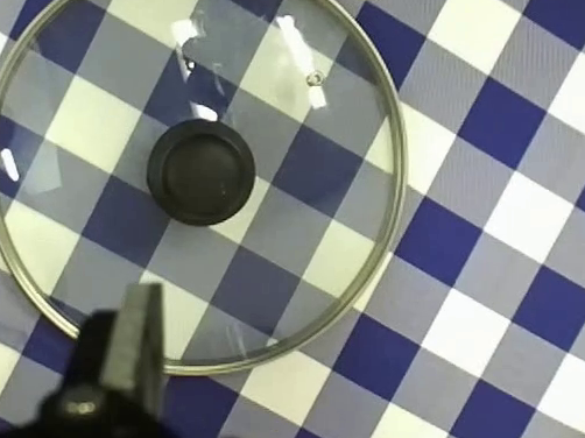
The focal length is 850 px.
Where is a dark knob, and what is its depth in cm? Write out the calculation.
Pixel: (203, 169)
Edge pixels: (163, 134), (238, 209)
Apparent span = sqrt((238 - 163)**2 + (209 - 134)**2) = 106 px
Real span ~ 5.9 cm
Distance from the camera = focal length * real span / apparent span = 850 * 5.9 / 106 = 47.3 cm
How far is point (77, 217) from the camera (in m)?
0.513
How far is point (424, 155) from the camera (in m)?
0.522
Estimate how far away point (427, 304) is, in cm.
53.3
